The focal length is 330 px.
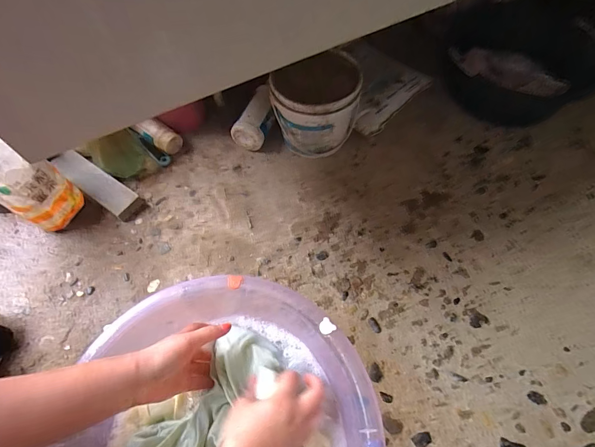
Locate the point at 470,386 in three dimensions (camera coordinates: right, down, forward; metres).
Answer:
(0.247, 0.234, 0.471)

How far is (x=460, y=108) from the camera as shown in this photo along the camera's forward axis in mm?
721

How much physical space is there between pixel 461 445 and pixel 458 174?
46.3 cm

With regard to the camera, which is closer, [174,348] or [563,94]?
[174,348]

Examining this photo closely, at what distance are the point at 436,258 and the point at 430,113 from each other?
1.106 ft

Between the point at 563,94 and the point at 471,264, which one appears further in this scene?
the point at 563,94

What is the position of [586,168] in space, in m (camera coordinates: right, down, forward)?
(0.572, -0.110, 0.652)

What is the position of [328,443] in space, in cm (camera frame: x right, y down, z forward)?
(4.0, 27.9, 41.9)

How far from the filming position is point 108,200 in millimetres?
608

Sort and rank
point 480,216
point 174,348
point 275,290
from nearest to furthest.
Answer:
point 174,348 → point 275,290 → point 480,216

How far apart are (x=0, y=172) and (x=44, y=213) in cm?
9.8

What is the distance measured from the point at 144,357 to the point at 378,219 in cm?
43.5

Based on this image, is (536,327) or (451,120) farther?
(451,120)

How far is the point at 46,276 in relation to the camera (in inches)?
22.28

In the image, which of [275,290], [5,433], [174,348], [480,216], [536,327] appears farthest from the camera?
[480,216]

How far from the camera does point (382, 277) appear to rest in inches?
22.09

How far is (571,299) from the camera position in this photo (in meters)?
0.526

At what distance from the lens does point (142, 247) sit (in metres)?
0.596

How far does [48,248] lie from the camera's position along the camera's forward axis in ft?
1.939

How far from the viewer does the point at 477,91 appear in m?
0.701

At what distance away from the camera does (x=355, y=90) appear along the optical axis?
564mm

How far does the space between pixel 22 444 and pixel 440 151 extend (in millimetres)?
749

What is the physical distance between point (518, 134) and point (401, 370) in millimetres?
558
